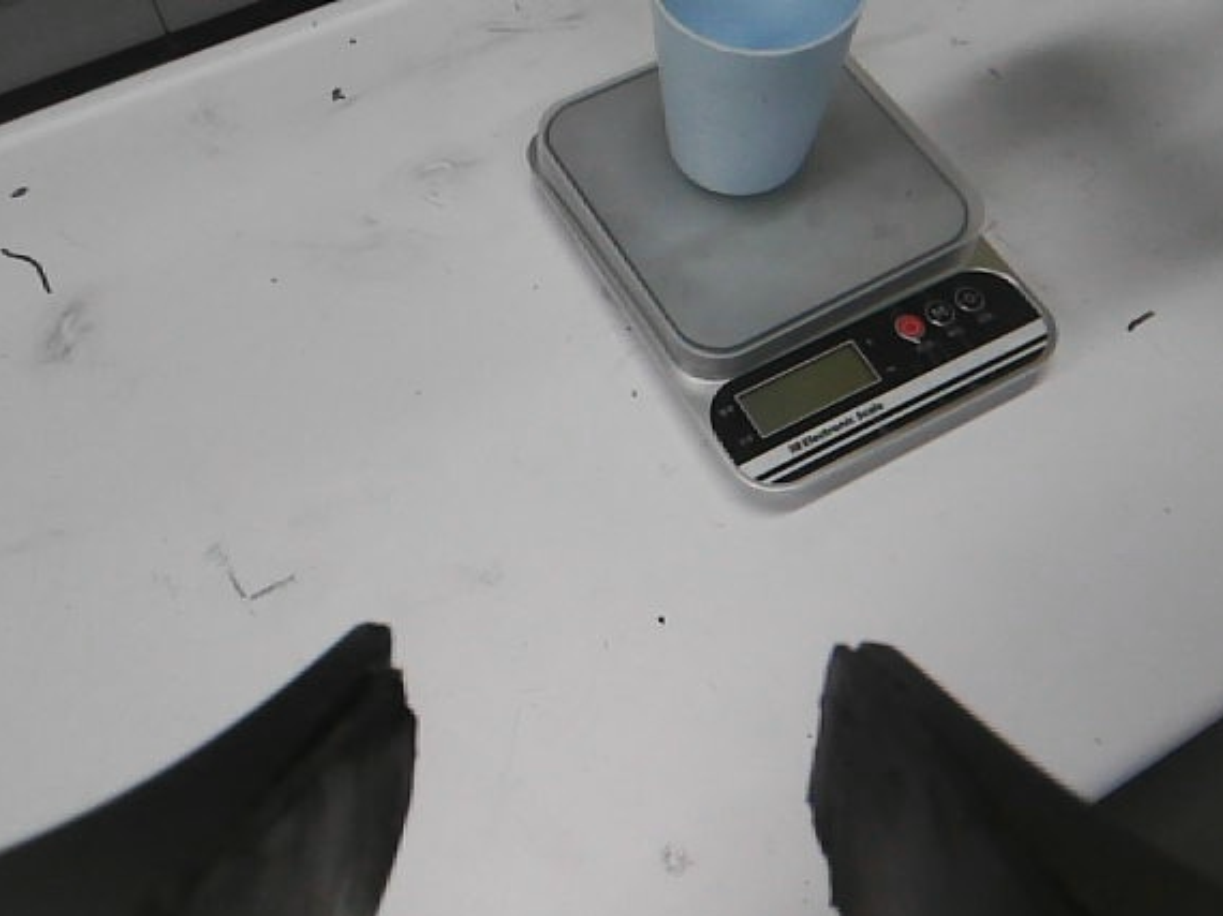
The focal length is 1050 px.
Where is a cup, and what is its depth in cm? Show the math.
Pixel: (747, 65)
Edge pixels: (664, 97), (829, 97)
Apparent size = 829 - 664 = 165 px
True size: about 6.0 cm
Depth = focal length * true size / apparent size = 1050 * 6.0 / 165 = 38.2 cm
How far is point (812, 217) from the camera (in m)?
0.420
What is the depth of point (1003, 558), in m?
0.393
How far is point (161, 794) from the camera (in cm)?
7.9
